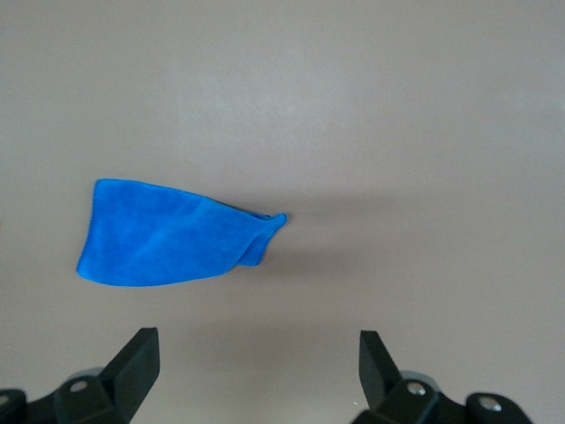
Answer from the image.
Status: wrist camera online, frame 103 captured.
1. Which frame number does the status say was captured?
103
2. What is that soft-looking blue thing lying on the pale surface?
A blue cloth or towel
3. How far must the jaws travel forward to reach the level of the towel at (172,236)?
13.0 inches.
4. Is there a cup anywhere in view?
No
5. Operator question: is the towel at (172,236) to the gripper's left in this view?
Yes.
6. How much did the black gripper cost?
Can't tell from the photo
